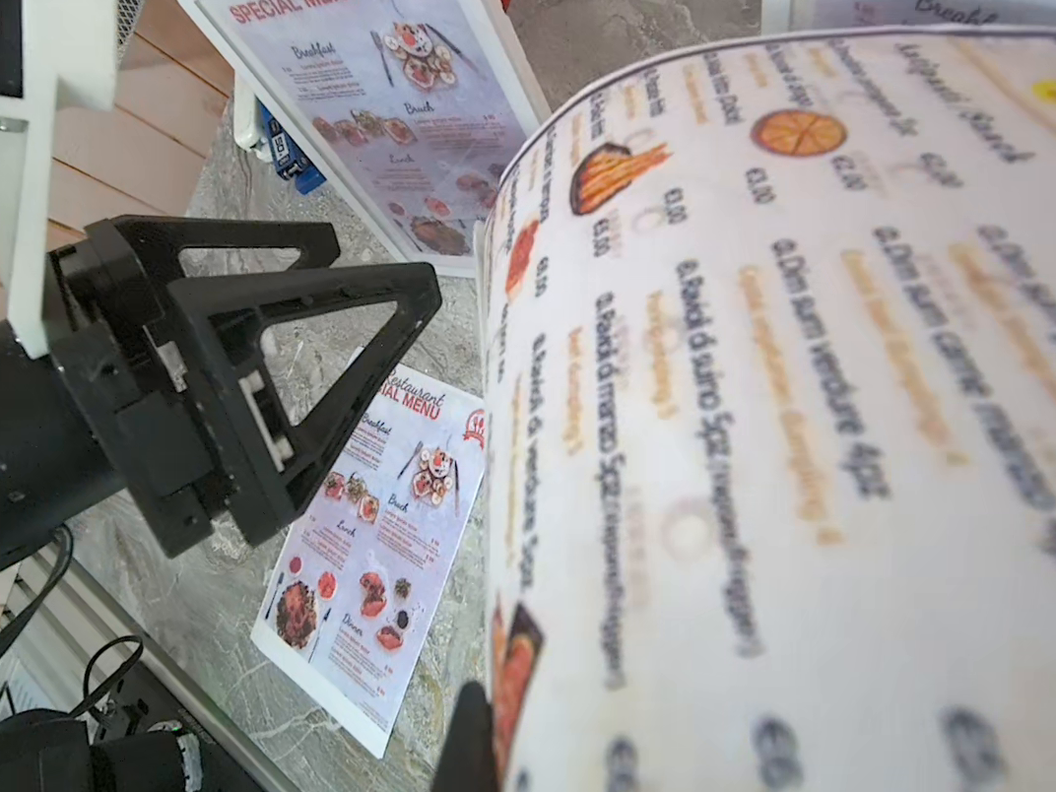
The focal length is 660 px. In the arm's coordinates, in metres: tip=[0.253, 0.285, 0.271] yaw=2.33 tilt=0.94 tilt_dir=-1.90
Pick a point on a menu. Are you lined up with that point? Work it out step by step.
Menu: at (356, 584)
Spot straight below the gripper: (801, 631)
Gap right in the image ~ -0.276 m
Gap up in the image ~ 0.017 m
Image right, in the arm's axes = (cos(yaw), sin(yaw)) = (cos(2.33), sin(2.33)) = (-0.688, 0.725)
Image up, in the arm's axes = (-sin(yaw), cos(yaw)) = (-0.725, -0.688)
Move = gap right * image right + gap up * image up = -0.276 * (-0.688, 0.725) + 0.017 * (-0.725, -0.688) = (0.178, -0.212) m
Target = tip + move = (0.253, 0.285) + (0.178, -0.212) = (0.431, 0.073) m
Distance to move = sqrt(0.178**2 + (-0.212)**2) = 0.277 m
Lined up (within 0.02 m)? 0.277 >= 0.02, so no
